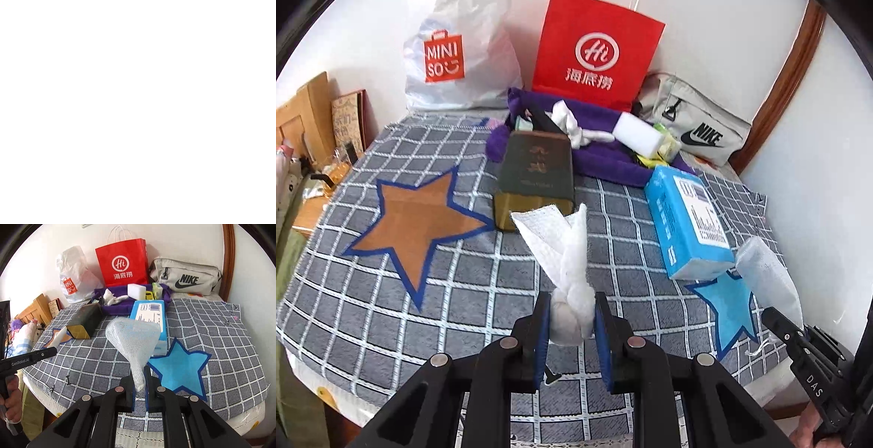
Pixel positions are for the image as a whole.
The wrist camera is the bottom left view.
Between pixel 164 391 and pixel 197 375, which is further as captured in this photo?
pixel 197 375

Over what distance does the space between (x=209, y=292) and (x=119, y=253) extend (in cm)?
48.4

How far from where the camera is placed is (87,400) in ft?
0.195

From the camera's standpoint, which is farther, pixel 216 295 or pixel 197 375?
pixel 216 295

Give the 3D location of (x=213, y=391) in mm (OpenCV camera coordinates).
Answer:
(152, 103, 163)

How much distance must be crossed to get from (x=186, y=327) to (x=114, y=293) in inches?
15.46

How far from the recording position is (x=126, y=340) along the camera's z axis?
0.117 meters

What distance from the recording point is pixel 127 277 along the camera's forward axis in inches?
17.73

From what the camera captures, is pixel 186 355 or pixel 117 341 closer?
pixel 117 341

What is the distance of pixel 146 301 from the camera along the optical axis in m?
0.294

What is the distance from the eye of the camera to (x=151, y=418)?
151 millimetres

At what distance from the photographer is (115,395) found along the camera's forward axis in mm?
68

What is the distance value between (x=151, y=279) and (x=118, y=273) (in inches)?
6.65

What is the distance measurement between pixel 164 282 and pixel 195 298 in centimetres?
16.3

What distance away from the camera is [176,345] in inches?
10.00

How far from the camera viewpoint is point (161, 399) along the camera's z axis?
6.9 centimetres

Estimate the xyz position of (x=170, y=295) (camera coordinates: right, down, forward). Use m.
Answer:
(0.125, -0.189, 0.402)
